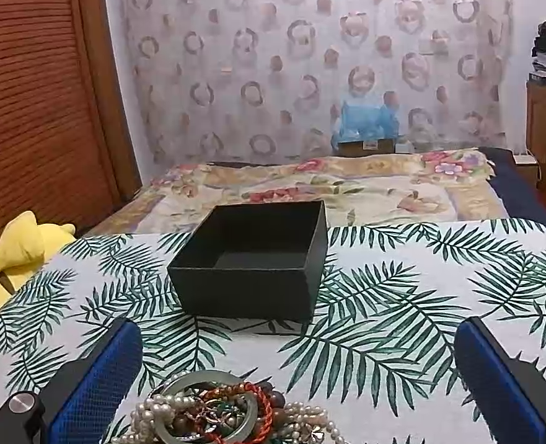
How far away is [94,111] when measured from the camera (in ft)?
4.494

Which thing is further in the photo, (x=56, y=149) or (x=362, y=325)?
(x=56, y=149)

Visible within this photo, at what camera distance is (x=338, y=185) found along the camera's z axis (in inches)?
53.10

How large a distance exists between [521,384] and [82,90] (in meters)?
1.561

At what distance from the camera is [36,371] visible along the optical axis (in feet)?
1.020

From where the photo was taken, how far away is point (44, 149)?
1.117m

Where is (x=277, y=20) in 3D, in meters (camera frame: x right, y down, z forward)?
(0.014, -1.144, 1.966)

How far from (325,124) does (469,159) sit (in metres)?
1.021

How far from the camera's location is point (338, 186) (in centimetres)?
134.6

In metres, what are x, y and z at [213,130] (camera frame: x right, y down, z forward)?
(-0.378, -0.572, 2.341)

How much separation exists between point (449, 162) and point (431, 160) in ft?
0.238

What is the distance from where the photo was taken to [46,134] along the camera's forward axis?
112.9 centimetres

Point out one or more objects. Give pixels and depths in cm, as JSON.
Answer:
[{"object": "leaf-print cloth", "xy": [426, 343], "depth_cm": 27.8}]

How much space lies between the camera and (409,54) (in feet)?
6.218

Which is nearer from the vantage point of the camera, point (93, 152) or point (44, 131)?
point (44, 131)

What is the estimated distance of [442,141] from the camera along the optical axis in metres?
2.028

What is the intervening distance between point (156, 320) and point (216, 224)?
0.134 m
